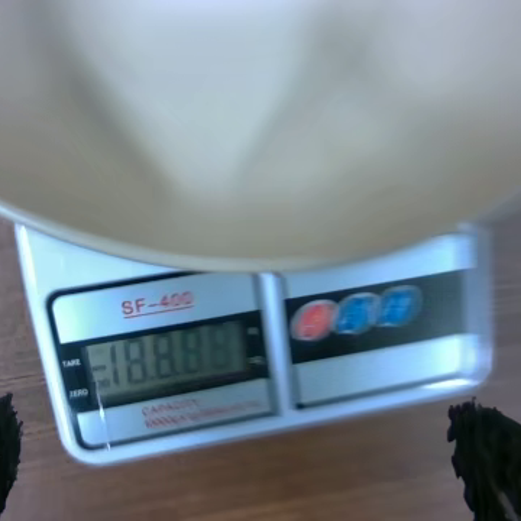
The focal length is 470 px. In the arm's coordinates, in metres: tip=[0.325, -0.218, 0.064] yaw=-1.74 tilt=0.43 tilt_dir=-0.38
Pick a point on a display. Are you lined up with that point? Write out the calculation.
Display: at (168, 361)
Going straight down, the gripper lands at: (226, 358)
Offset right in the picture: about -0.018 m
Offset up in the picture: about -0.001 m
Picture right, in the arm's axes = (cos(yaw), sin(yaw)) = (cos(-1.74), sin(-1.74)) = (-0.168, -0.986)
Picture up, in the arm's axes = (-sin(yaw), cos(yaw)) = (0.986, -0.168)
Move = offset right * picture right + offset up * picture up = -0.018 * (-0.168, -0.986) + (-0.001) * (0.986, -0.168) = (0.002, 0.018) m
New position = tip + move = (0.325, -0.218) + (0.002, 0.018) = (0.327, -0.200) m
Distance to move = sqrt(0.002^2 + 0.018^2) = 0.018 m
Lined up (within 0.02 m)? 0.018 < 0.02, so yes
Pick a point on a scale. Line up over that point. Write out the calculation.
Scale: at (391, 361)
Going straight down, the gripper lands at: (226, 358)
Offset right in the picture: about 0.058 m
Offset up in the picture: about -0.002 m
Picture right, in the arm's axes = (cos(yaw), sin(yaw)) = (cos(-1.74), sin(-1.74)) = (-0.168, -0.986)
Picture up, in the arm's axes = (-sin(yaw), cos(yaw)) = (0.986, -0.168)
Move = offset right * picture right + offset up * picture up = 0.058 * (-0.168, -0.986) + (-0.002) * (0.986, -0.168) = (-0.012, -0.057) m
New position = tip + move = (0.325, -0.218) + (-0.012, -0.057) = (0.313, -0.275) m
Distance to move = sqrt((-0.012)^2 + (-0.057)^2) = 0.058 m
Lined up to begin with (within 0.02 m)? 0.058 >= 0.02, so no
